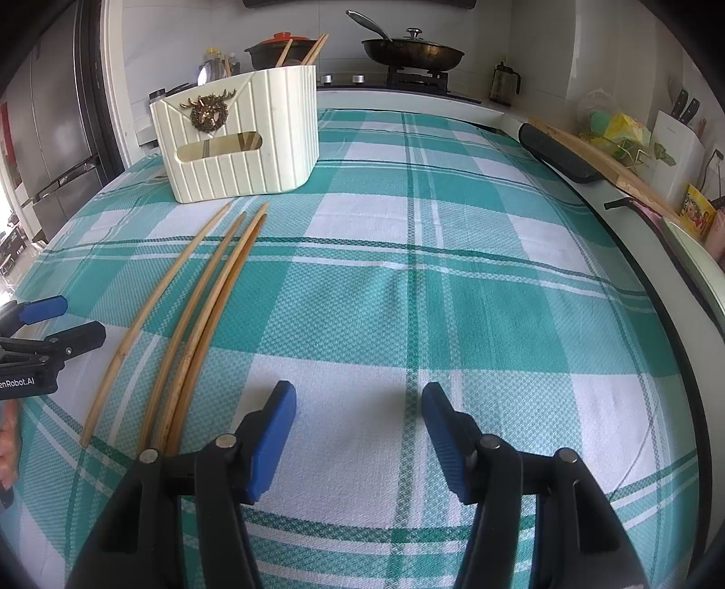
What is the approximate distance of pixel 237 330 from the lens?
14.6 centimetres

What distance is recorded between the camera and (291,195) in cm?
24.5

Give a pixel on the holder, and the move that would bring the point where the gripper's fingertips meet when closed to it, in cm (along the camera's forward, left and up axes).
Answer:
(239, 140), offset (7.1, 10.7, 19.3)

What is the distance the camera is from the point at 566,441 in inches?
4.01

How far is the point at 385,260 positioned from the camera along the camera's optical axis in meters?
0.18

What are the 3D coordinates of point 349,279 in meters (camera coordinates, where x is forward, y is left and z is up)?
(0.171, 0.005, 0.021)

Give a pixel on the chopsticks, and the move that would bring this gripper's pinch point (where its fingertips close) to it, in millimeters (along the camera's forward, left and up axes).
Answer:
[201, 320], offset (15, 92, 32)

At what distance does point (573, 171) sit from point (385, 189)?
30.1 cm

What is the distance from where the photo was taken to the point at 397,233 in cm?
20.4

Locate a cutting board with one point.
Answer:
(597, 158)

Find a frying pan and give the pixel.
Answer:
[408, 49]

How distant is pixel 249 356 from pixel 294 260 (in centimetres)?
7.5

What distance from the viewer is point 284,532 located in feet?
0.27

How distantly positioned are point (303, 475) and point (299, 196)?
23.0cm

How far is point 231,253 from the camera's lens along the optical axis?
0.19m

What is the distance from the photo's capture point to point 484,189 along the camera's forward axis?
0.27 meters

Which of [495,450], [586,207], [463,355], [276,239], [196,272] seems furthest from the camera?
[586,207]

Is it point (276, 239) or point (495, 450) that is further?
point (276, 239)

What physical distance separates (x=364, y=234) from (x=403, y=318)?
8.1cm

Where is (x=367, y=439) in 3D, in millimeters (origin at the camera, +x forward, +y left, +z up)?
(111, -4, -54)

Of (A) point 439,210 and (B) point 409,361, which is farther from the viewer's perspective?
(A) point 439,210
